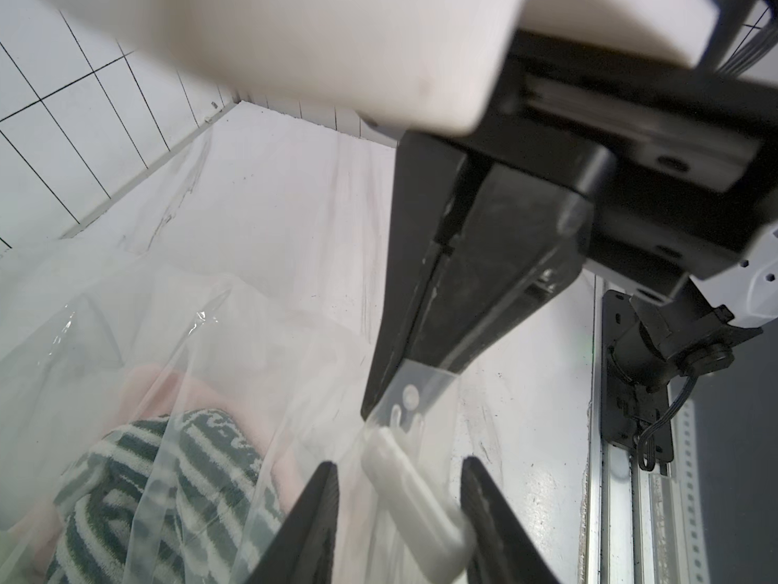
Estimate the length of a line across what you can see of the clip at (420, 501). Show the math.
True size ≈ 1.4 cm
Edge pixels: (391, 519), (440, 490)
Apparent size = √((440 - 391)² + (519 - 490)²) = 57 px
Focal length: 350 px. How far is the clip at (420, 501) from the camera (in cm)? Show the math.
Distance from the camera = focal length × true size / apparent size = 350 × 1.4 / 57 = 8.6 cm
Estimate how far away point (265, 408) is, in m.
0.366
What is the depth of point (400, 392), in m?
0.098
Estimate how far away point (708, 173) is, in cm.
6.9
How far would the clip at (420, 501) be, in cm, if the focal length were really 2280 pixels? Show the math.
Distance from the camera = focal length × true size / apparent size = 2280 × 1.4 / 57 = 56.0 cm
